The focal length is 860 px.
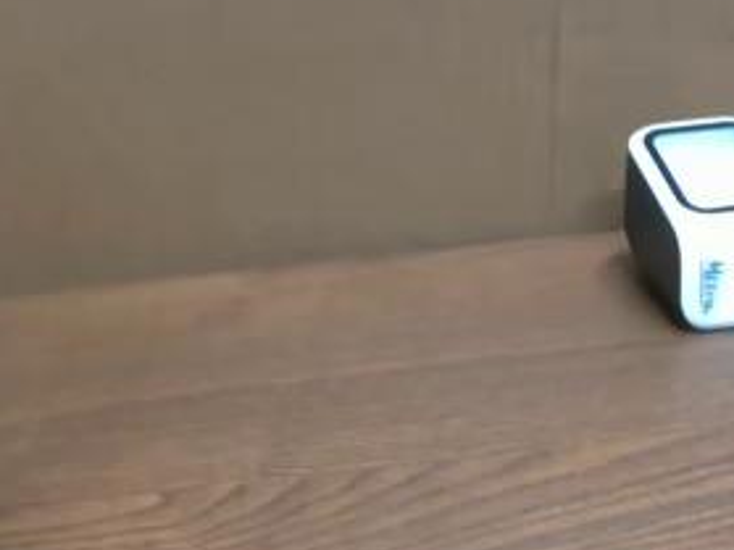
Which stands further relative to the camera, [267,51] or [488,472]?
[267,51]

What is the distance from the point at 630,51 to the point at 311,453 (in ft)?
1.194

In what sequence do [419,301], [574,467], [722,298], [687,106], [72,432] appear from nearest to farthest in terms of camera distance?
[574,467], [72,432], [722,298], [419,301], [687,106]

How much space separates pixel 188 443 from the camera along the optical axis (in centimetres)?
43.6

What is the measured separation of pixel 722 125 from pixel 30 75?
1.490 feet

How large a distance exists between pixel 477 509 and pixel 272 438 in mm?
119

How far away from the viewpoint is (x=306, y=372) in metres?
0.491

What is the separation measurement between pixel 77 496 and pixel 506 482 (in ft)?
0.674

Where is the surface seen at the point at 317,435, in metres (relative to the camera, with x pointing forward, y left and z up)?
(0.434, 0.026, -0.083)

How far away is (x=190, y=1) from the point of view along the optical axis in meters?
0.572

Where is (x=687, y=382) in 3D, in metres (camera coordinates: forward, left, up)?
(0.449, -0.169, -0.057)

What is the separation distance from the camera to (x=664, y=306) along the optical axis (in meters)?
0.528

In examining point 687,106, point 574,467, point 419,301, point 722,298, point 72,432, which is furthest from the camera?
point 687,106

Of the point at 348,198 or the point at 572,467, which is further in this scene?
the point at 348,198

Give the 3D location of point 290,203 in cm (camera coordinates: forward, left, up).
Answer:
(63.0, 5.6, 5.1)

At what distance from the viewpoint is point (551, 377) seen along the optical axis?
1.520 feet

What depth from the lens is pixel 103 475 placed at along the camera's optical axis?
0.416 meters

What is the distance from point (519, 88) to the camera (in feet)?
1.983

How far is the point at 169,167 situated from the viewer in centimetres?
61.6

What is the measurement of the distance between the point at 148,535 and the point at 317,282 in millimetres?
261

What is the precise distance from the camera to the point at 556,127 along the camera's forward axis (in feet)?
2.024

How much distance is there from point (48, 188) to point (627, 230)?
404mm

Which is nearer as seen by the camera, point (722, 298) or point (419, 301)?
point (722, 298)
